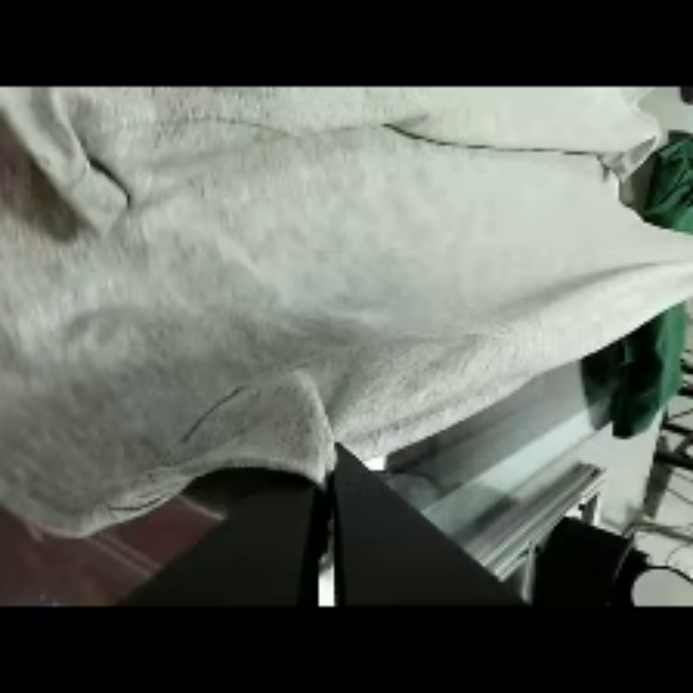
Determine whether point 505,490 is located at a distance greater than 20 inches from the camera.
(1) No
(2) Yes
2
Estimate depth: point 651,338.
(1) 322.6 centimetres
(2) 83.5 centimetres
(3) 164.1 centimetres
2
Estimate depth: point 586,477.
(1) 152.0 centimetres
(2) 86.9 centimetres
2
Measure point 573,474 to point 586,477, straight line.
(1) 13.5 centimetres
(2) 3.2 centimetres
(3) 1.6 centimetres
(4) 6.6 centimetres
2
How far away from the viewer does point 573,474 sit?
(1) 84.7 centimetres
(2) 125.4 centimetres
1
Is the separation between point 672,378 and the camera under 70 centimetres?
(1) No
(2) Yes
1
